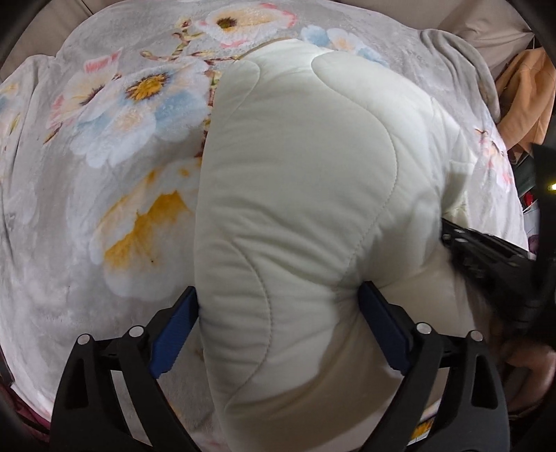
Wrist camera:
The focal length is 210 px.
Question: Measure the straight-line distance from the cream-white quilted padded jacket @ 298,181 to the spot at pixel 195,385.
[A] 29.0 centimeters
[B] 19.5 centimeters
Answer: [B]

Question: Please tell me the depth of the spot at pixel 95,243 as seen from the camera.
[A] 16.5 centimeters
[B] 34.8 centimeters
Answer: [A]

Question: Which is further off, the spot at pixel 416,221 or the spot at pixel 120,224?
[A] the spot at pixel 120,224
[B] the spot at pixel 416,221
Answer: [A]

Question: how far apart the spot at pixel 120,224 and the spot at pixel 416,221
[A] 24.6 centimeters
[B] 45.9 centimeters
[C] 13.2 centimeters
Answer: [A]

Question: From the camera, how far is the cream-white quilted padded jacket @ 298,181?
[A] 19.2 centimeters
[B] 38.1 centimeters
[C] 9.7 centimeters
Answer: [C]

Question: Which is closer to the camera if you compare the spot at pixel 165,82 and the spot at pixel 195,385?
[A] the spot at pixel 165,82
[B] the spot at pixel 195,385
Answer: [B]

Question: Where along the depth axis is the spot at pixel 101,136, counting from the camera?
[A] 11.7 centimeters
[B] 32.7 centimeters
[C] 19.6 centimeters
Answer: [C]

